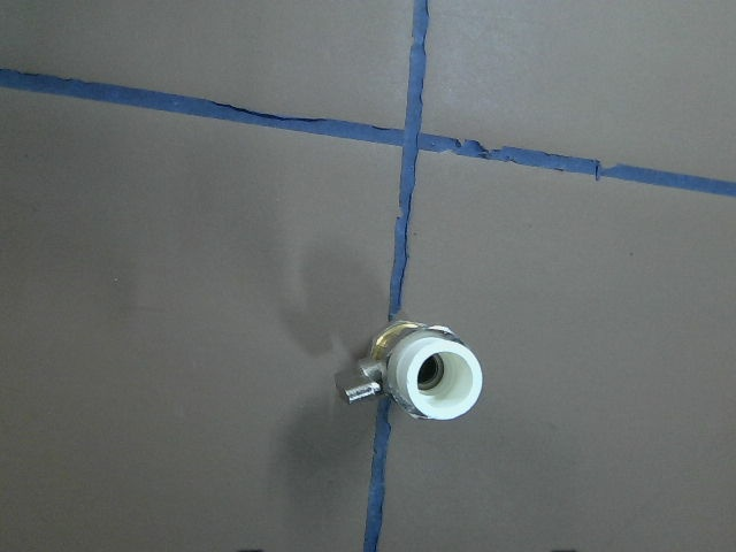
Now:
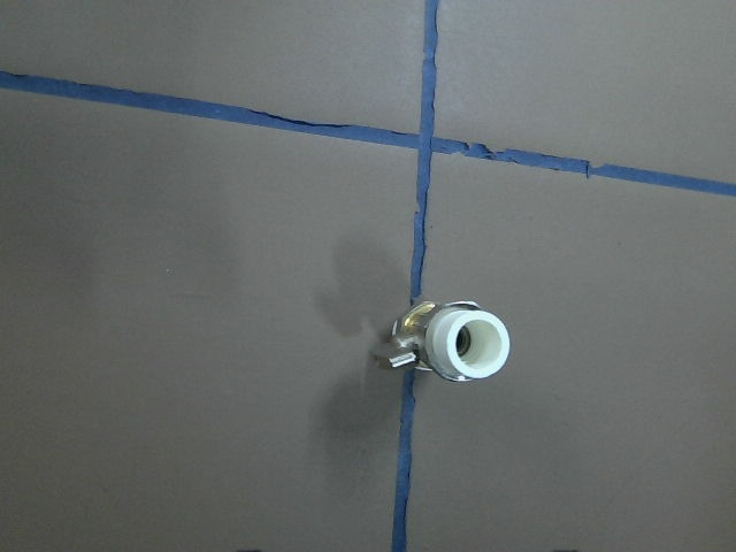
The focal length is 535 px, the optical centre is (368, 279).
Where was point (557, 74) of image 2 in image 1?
[565, 62]
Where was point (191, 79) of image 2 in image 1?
[147, 68]
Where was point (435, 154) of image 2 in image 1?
[422, 152]
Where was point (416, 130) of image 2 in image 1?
[401, 125]
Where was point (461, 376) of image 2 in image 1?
[425, 416]
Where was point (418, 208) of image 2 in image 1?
[400, 213]
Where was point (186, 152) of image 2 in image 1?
[140, 148]
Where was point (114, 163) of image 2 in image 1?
[60, 161]
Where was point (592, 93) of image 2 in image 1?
[606, 84]
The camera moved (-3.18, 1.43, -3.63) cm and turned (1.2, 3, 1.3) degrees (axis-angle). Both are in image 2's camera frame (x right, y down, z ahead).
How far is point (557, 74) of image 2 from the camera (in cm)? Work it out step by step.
In image 1: (565, 62)
Lens distortion: small
With the camera's turn undone = (565, 62) rotated by (-1.2, -3, -1.3) degrees = (528, 75)
Parallax in x = 528 - 557 = -29 px
Pixels from centre = 528 - 368 = 160 px
Depth = (focal length * move right - pixels from centre * move ahead) / parallax = (535 * (-3.18) - 160 * (-3.63)) / (-29) = (-1701.3 - (-580.8)) / (-29) = -1120.5 / (-29) = 38.6 cm
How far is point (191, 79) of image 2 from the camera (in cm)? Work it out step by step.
In image 1: (147, 68)
Lens distortion: small
With the camera's turn undone = (147, 68) rotated by (-1.2, -3, -1.3) degrees = (111, 81)
Parallax in x = 111 - 191 = -80 px
Pixels from centre = 111 - 368 = -257 px
Depth = (focal length * move right - pixels from centre * move ahead) / parallax = (535 * (-3.18) - (-257) * (-3.63)) / (-80) = (-1701.3 - 932.91) / (-80) = -2634.21 / (-80) = 32.9 cm
